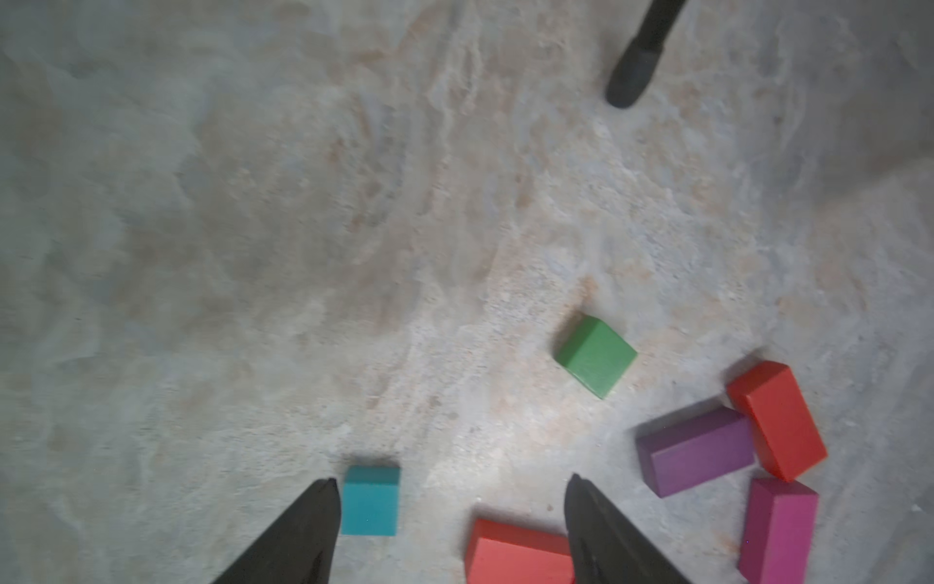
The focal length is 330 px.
### Measure the sideways offset of the small green block located at 595,354 from the jaws. Give it in cm. Roughly is fine.
7 cm to the right

### Please estimate the fingertips' distance from the teal block located at 371,485. Give it in cm. Roughly is fine.
9 cm

### How far must the jaws travel forward to reach the level of the small green block located at 595,354, in cm? Roughly is fine.
8 cm

